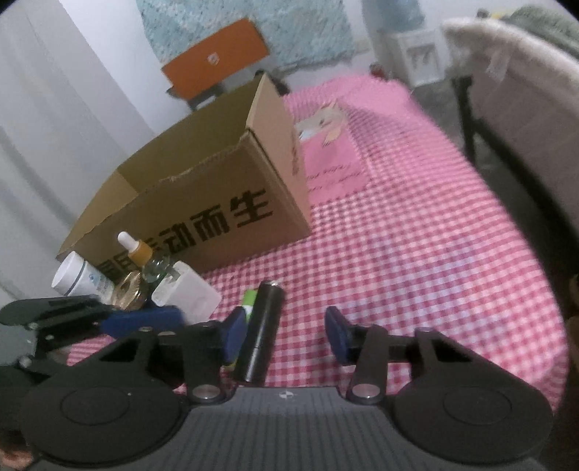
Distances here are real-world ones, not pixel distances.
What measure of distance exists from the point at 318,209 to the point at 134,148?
4.751ft

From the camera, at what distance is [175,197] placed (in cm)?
19.4

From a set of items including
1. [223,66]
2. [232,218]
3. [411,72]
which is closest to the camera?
[232,218]

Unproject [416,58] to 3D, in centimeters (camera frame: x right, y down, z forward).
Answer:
(71.1, -99.7, 117.5)

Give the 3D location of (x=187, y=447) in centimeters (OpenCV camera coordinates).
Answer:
(-1.8, 3.6, 3.4)

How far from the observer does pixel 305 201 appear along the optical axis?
0.249 metres

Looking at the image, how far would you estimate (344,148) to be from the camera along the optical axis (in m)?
0.301

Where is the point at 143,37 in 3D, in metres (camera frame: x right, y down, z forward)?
(-0.935, -1.292, 1.228)

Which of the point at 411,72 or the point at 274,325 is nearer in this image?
the point at 274,325

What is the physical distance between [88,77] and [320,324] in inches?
63.15

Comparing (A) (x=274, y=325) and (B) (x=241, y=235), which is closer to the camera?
(A) (x=274, y=325)

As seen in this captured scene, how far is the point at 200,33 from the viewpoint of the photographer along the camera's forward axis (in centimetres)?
127.3

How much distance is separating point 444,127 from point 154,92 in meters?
1.529

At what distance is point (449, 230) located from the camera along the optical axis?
6.89 inches

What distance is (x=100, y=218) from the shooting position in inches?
12.97

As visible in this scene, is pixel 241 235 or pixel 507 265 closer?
pixel 507 265

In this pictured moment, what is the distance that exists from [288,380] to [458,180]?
0.205 meters

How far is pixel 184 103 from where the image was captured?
1.573m

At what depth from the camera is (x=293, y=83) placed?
154.7 cm

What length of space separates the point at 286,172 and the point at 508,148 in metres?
0.536

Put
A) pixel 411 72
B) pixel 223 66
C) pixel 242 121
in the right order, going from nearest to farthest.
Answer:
pixel 242 121 → pixel 223 66 → pixel 411 72

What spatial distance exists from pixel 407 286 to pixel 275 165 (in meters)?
0.125

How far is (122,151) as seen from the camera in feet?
4.193
